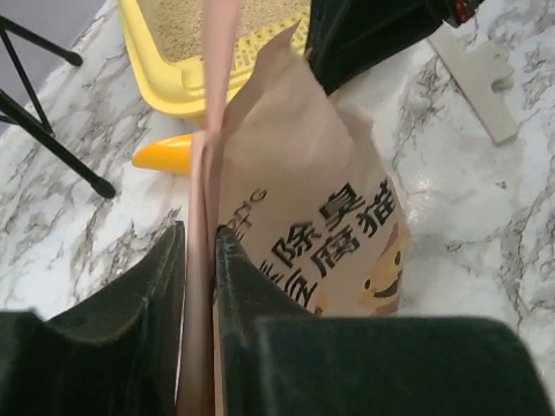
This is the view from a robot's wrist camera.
The litter box @ [131, 4], left or right of the fingertips, and how much (inches)? Return JSON. Count right as positive. Answer: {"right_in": -3.4}
What is the projected distance from the fingertips to the litter box @ [131, 4] along the approach direction (inches)? Return JSON. Answer: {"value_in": 14.2}
